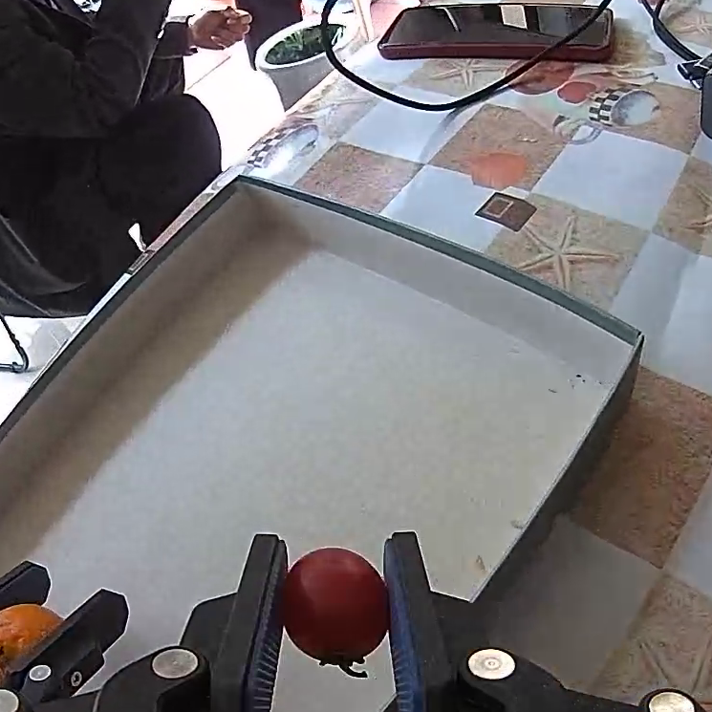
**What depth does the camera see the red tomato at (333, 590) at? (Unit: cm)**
I'd estimate 10.4 centimeters.

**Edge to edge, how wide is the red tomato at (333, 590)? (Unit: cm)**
Approximately 2.2 centimeters.

